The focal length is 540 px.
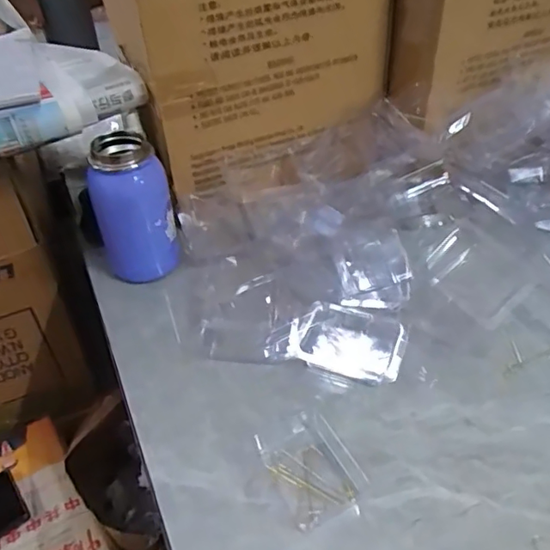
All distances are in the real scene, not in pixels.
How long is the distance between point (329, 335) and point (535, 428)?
180 mm

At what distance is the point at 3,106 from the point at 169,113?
15.3 cm

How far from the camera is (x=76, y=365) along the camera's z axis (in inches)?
30.67

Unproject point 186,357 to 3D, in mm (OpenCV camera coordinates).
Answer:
(-80, 75, 490)

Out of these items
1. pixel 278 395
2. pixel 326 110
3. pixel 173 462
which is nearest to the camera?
pixel 173 462

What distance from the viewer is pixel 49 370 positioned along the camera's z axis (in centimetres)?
76.8

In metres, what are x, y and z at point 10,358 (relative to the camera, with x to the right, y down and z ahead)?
(-0.356, 0.113, 0.723)

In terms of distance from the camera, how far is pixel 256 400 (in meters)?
0.447

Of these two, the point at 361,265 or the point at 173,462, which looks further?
the point at 361,265

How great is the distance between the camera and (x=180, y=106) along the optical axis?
21.58 inches

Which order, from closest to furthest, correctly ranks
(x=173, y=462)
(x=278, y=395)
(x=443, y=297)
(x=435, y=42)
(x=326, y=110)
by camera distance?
(x=173, y=462) → (x=278, y=395) → (x=443, y=297) → (x=435, y=42) → (x=326, y=110)

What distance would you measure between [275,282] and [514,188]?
30.2cm

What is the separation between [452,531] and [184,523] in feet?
0.601

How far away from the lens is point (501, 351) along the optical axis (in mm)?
472

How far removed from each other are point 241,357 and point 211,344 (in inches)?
1.32

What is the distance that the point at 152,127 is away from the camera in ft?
1.919

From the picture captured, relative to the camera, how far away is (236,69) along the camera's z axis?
0.552 metres

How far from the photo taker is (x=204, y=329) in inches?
19.79

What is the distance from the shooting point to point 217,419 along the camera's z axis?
43.6 centimetres

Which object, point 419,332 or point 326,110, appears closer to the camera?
point 419,332

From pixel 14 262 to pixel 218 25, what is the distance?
0.361 m

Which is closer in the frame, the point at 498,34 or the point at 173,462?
the point at 173,462

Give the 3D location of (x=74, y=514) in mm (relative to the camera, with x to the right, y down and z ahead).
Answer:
(-246, 293, 658)
